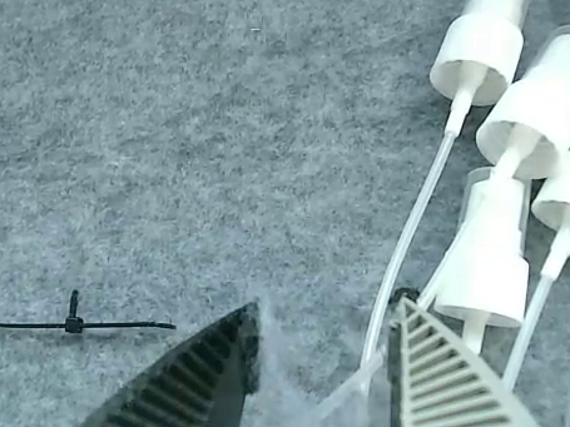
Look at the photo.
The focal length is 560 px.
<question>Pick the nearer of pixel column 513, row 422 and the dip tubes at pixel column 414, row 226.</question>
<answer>Pixel column 513, row 422</answer>
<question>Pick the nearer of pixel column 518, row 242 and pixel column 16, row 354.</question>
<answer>Pixel column 518, row 242</answer>
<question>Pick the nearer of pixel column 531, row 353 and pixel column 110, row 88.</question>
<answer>Pixel column 531, row 353</answer>
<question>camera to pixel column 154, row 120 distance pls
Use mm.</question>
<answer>Approx. 198 millimetres</answer>
